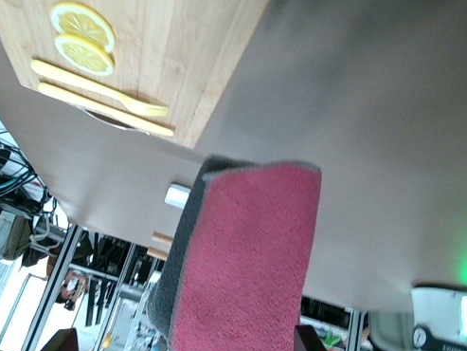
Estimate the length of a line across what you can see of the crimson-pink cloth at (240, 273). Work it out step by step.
Physical size ≈ 9.1 cm
Edges: (183, 266), (303, 281)
Size in pixels = sqrt((303 - 183)^2 + (281 - 266)^2) = 121 px
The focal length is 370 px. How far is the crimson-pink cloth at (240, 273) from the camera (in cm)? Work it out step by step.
Distance = focal length * physical size / size in pixels = 370 * 9.1 / 121 = 27.8 cm
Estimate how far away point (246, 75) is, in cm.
35.1
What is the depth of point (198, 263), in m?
0.284
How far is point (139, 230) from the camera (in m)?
1.161
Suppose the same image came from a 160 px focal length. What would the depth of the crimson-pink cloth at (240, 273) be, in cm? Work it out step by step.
Distance = focal length * physical size / size in pixels = 160 * 9.1 / 121 = 12.0 cm
